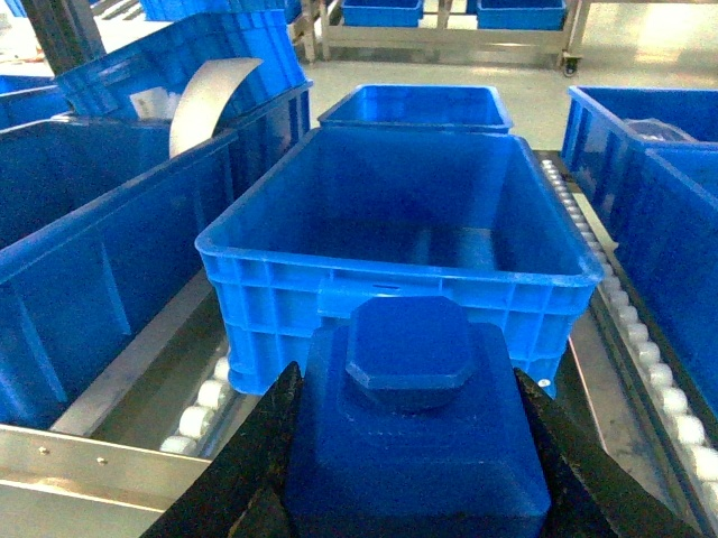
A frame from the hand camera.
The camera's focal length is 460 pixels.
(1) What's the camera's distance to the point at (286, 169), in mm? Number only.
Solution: 542
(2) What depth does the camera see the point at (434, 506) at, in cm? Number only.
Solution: 6.8
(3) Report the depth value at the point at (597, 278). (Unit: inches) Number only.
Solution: 12.7
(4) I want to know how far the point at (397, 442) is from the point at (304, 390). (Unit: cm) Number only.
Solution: 2.3
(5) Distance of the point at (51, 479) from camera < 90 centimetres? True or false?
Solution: true
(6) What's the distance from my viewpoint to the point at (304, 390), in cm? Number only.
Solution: 8.4
